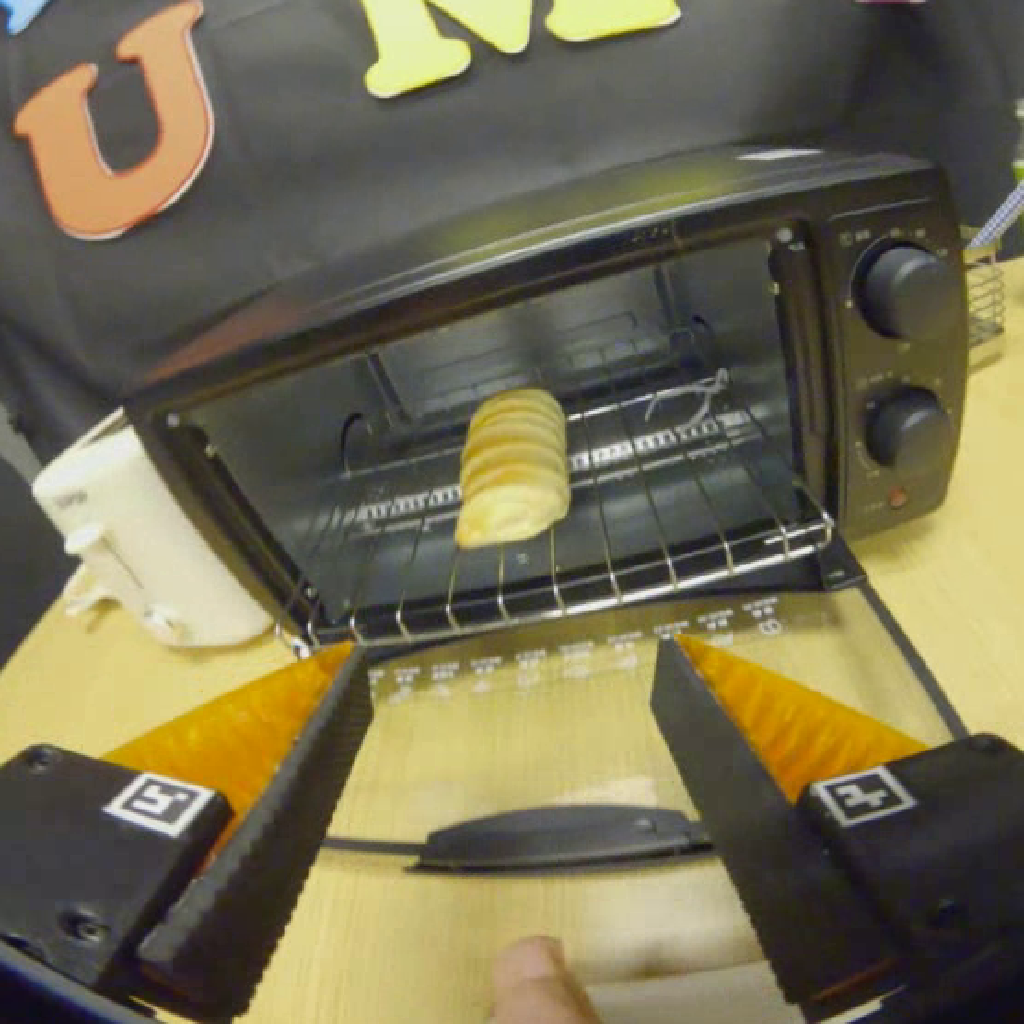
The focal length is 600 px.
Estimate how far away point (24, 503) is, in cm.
68.1
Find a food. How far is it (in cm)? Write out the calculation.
Pixel: (518, 461)
Endpoints: (461, 467), (566, 467)
Apparent size = 566 - 461 = 105 px
Physical size ≈ 4.0 cm
Depth = focal length * physical size / apparent size = 600 * 4.0 / 105 = 22.9 cm
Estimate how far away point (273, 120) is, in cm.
53.2
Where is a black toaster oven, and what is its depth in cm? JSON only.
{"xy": [682, 354], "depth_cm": 36.5}
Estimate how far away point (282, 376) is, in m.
0.19
